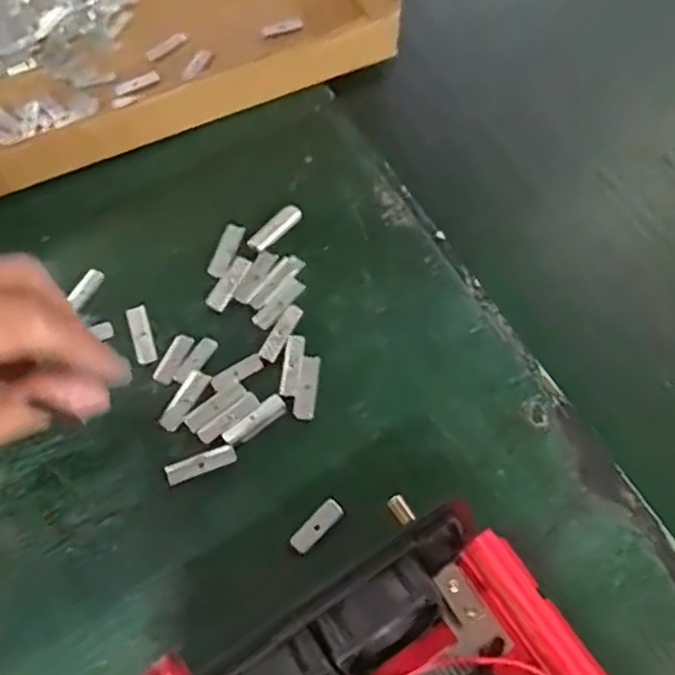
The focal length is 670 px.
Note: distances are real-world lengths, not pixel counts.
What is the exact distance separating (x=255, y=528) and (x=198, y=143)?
0.213 m

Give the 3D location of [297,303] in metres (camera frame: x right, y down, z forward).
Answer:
(-0.020, -0.016, 0.322)

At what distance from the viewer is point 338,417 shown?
0.298 m

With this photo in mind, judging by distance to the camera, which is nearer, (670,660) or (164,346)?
(670,660)

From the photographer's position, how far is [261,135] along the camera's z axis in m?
0.370

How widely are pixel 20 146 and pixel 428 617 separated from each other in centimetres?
28.6

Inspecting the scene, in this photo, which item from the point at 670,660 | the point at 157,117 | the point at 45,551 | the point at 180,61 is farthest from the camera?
the point at 180,61

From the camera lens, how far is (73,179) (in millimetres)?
368

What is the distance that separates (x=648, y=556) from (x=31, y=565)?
254 millimetres

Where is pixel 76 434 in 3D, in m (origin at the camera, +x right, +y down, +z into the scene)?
(-0.119, 0.044, 0.303)

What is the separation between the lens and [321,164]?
0.358 meters

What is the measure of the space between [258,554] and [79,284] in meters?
0.159

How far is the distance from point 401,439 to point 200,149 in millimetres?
198

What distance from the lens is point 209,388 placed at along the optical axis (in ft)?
1.008

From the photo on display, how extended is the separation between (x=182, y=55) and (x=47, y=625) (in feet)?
1.022

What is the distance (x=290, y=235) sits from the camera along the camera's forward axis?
335 millimetres

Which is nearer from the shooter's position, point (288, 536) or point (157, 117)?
point (288, 536)

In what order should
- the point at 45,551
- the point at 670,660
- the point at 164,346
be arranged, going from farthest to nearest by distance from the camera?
the point at 164,346 → the point at 45,551 → the point at 670,660

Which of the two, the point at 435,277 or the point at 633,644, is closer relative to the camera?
the point at 633,644

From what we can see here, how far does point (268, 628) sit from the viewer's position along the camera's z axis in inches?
8.27

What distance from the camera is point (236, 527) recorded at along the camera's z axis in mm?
283

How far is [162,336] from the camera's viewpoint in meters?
0.322

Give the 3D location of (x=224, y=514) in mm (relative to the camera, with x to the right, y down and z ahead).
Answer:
(-48, 76, 286)
